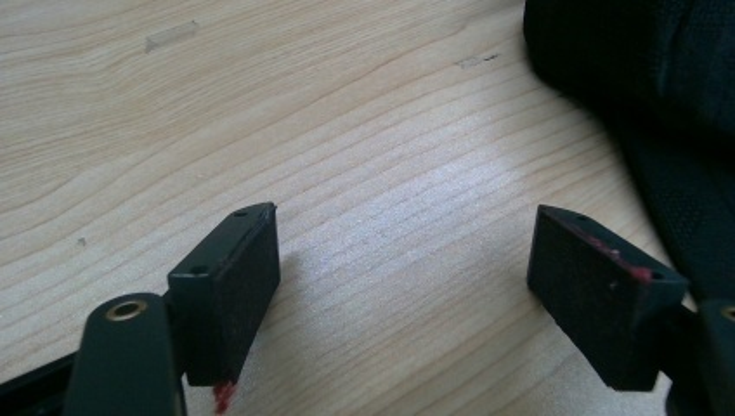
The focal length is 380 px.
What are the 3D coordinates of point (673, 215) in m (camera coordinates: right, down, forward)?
(0.115, 0.003, 0.140)

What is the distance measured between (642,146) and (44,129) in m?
0.26

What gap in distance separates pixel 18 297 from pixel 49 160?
6.0cm

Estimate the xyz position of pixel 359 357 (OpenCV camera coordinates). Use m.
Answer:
(-0.003, 0.048, 0.121)

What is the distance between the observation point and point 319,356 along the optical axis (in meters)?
0.12

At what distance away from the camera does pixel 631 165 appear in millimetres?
155

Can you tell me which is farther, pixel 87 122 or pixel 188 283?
pixel 87 122

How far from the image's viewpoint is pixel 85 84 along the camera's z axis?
0.597ft

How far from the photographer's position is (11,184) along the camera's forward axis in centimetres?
14.7

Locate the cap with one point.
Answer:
[659,96]

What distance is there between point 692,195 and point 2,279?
25.1cm

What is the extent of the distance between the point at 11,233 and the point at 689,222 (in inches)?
9.79

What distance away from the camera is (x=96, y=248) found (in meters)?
0.13

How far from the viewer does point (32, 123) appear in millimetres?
165

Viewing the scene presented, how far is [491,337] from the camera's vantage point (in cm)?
12.4

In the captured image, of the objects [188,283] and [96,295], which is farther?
[96,295]

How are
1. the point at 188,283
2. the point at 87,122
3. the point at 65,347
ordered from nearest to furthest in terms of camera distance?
the point at 188,283 < the point at 65,347 < the point at 87,122

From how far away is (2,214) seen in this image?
0.14m
